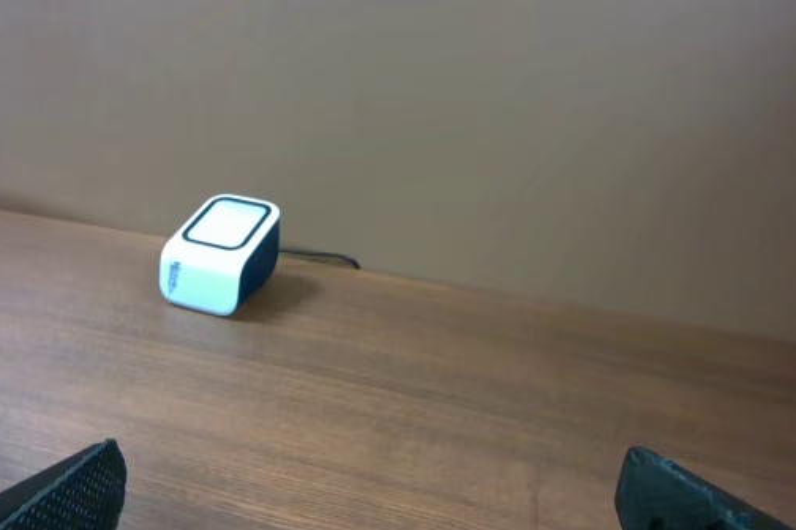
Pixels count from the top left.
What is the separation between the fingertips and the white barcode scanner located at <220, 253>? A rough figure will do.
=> 0.43 m
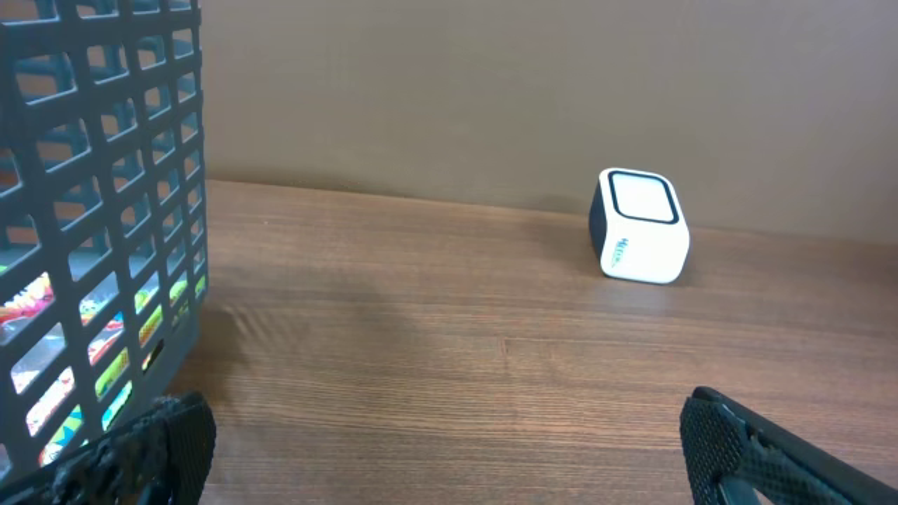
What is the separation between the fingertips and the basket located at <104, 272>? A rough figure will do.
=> 0.17 m
